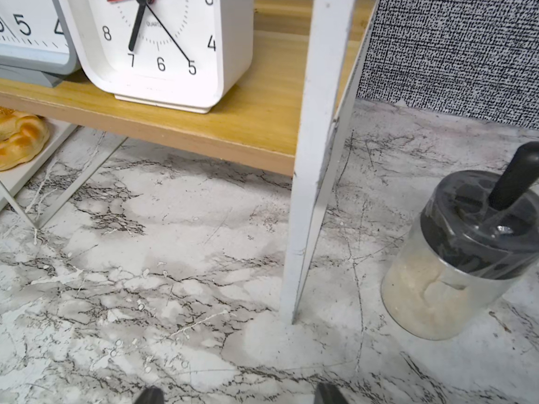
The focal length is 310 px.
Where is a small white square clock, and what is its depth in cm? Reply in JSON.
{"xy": [158, 16], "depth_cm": 15.0}
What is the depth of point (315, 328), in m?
0.261
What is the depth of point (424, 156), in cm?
38.2
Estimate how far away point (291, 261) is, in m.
0.194
